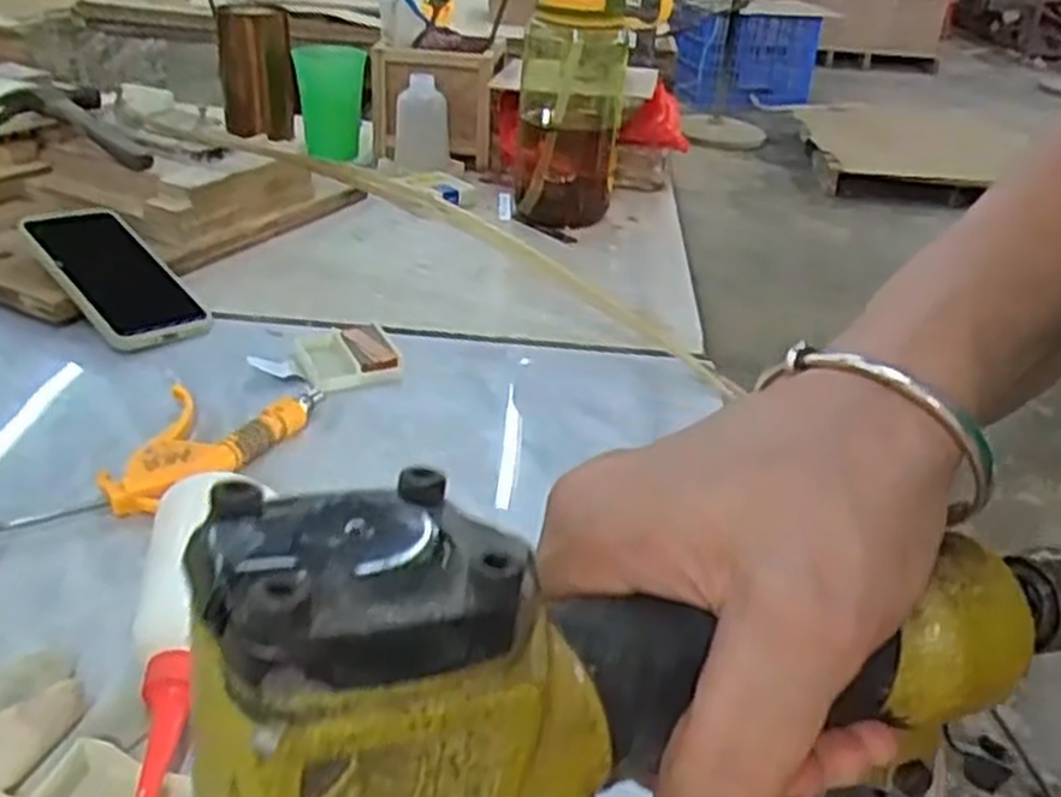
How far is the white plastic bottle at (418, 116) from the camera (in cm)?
107.7
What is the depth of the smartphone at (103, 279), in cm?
76.2
